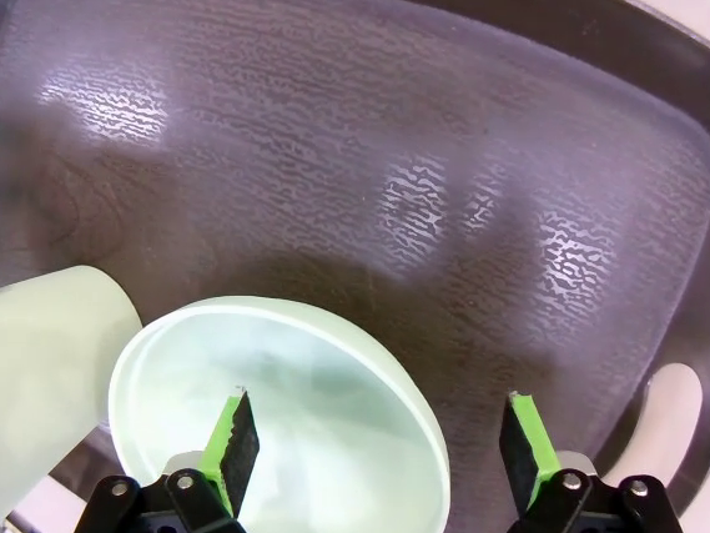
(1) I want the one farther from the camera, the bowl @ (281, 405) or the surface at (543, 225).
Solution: The bowl @ (281, 405) is the farther one.
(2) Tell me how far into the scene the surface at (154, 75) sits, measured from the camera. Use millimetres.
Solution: I'd estimate 160 mm.
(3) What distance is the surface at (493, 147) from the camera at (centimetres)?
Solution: It's 14.0 cm away.
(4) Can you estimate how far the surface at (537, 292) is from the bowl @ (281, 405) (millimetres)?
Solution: Around 103 mm, point to point.
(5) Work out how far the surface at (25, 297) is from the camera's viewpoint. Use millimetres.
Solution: 137 mm.
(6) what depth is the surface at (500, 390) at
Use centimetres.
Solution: Somewhere near 15.9 cm.
